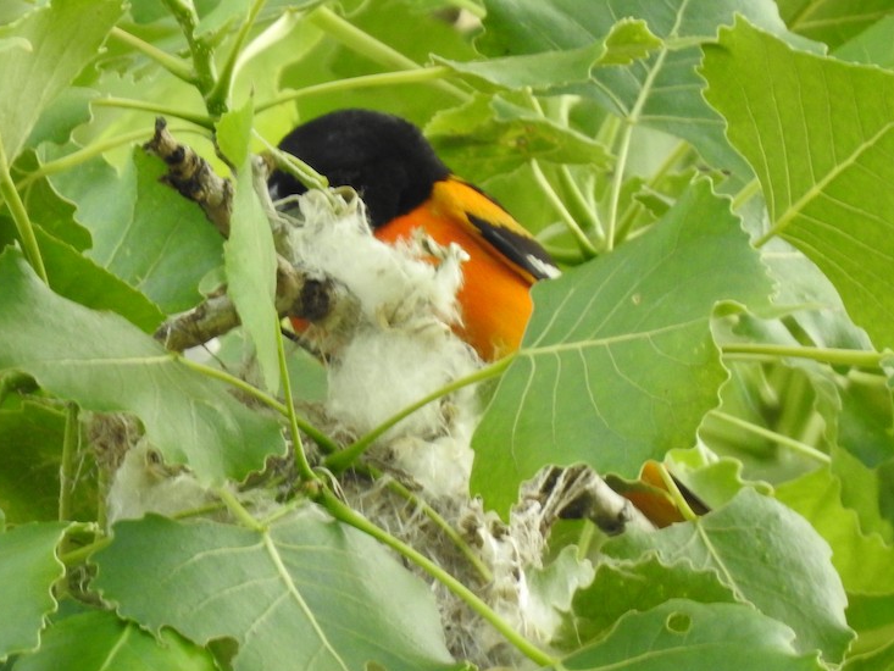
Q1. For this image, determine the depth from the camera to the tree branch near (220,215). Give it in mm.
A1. 409 millimetres

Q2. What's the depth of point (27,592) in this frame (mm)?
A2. 358 millimetres

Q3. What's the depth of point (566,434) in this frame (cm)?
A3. 37.6 centimetres

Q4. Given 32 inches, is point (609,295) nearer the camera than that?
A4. yes

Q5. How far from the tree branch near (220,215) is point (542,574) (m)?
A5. 0.084 metres

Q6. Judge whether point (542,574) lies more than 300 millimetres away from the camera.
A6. yes

